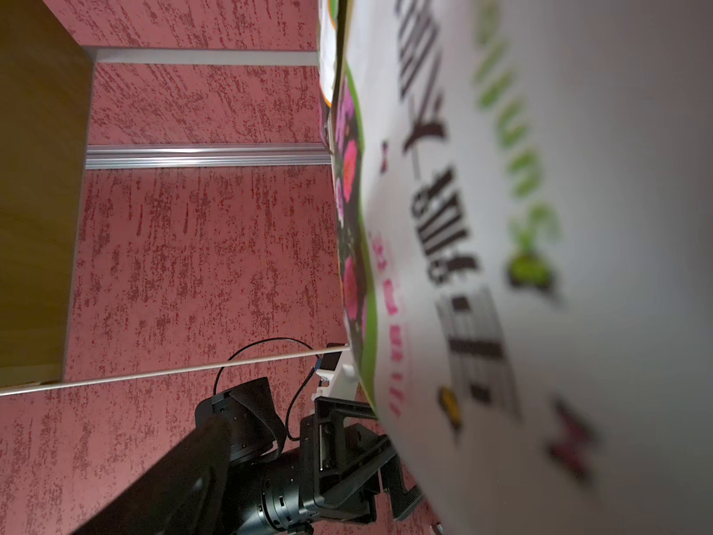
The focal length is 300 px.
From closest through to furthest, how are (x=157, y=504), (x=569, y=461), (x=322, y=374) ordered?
1. (x=569, y=461)
2. (x=157, y=504)
3. (x=322, y=374)

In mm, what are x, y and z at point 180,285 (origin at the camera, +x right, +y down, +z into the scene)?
(-346, 32, 603)

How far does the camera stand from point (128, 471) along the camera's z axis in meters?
0.53

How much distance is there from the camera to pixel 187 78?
1.622 ft

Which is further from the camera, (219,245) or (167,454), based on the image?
(219,245)

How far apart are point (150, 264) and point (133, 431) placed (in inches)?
11.04

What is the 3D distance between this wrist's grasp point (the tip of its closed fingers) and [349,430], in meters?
0.19

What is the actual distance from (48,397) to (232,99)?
1.897 ft

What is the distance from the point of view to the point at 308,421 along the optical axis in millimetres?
250

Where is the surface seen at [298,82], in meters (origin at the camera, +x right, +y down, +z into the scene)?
(-0.101, -0.302, 0.524)

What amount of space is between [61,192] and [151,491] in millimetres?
188

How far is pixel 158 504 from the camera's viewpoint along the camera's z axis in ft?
0.22

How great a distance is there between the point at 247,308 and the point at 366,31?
0.58m

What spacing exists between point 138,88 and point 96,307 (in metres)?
0.38

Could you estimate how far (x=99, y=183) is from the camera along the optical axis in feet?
2.06

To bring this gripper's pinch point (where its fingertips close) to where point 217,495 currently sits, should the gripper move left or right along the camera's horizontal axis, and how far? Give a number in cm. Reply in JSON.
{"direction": "left", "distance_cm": 4.5}

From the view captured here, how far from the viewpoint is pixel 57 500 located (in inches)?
19.88

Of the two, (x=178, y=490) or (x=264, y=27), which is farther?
(x=264, y=27)

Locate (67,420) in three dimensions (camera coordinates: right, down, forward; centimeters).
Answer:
(-49.2, 24.3, 53.1)

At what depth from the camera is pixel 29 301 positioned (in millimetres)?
157

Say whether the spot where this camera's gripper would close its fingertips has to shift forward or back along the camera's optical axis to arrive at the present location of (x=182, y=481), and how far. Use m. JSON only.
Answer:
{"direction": "back", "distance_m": 0.020}

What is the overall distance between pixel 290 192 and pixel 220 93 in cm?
21.4

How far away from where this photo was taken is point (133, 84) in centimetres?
49.4

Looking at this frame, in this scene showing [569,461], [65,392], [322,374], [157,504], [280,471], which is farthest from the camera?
[65,392]

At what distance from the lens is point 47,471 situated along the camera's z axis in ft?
1.68

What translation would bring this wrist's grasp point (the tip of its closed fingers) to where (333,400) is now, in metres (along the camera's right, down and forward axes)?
(-0.021, 0.047, 0.140)
